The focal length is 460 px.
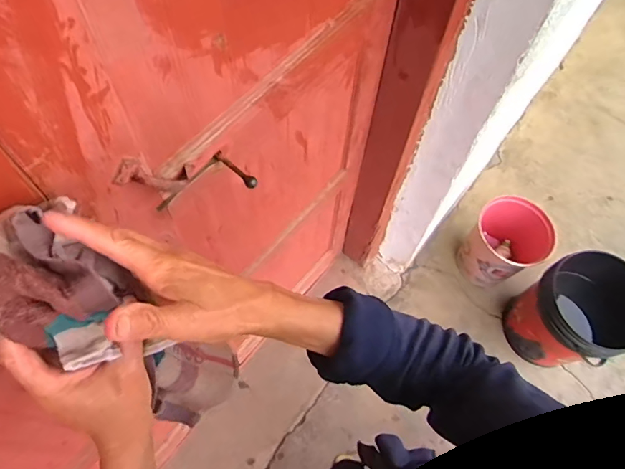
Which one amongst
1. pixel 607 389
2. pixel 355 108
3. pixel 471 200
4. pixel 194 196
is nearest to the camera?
pixel 194 196

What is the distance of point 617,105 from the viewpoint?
231.8 cm

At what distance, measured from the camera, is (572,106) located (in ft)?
7.396

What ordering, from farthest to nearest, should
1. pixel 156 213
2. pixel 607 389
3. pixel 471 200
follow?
pixel 471 200 → pixel 607 389 → pixel 156 213

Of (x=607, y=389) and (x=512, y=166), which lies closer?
(x=607, y=389)

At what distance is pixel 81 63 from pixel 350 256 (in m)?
1.336

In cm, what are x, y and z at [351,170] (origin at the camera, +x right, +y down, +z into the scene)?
(10.2, -16.7, 118.0)

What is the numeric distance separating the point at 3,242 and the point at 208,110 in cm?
29.4

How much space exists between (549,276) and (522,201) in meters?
0.263

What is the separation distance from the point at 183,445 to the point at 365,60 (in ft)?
3.920

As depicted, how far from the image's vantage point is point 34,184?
402mm

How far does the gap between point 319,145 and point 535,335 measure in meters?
0.994

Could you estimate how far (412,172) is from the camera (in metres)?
1.197

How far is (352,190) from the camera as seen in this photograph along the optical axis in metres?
1.287

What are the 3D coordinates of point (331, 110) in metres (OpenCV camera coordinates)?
(0.036, -0.237, 0.866)

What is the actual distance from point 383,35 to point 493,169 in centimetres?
126.6

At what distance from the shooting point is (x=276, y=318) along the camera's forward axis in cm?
37.4

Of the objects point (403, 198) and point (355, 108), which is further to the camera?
point (403, 198)

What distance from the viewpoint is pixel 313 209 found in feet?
3.749

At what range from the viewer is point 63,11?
0.333 metres

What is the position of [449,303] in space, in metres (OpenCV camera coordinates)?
(0.499, 0.251, 1.645)

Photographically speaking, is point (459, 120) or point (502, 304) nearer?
point (459, 120)

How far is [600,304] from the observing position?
1444 mm
